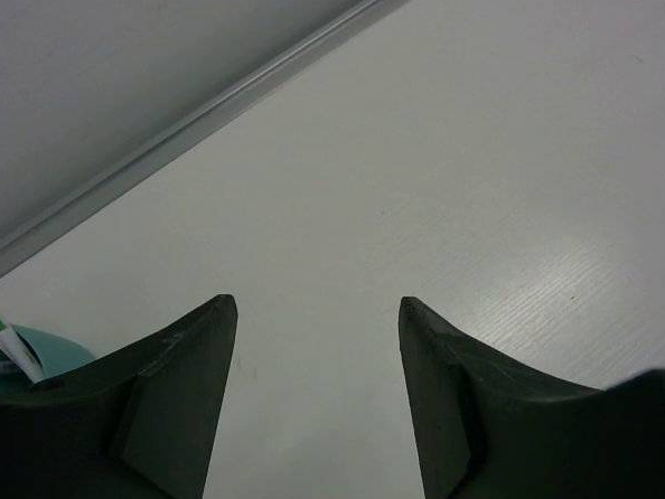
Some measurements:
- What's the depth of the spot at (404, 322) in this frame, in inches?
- 5.5 inches
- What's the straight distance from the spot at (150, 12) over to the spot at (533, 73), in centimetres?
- 36.7 centimetres
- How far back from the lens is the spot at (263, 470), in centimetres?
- 33.1 centimetres
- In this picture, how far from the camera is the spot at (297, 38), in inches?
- 20.5 inches
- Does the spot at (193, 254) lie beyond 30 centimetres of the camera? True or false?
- True
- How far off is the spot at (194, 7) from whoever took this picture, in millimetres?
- 421 millimetres
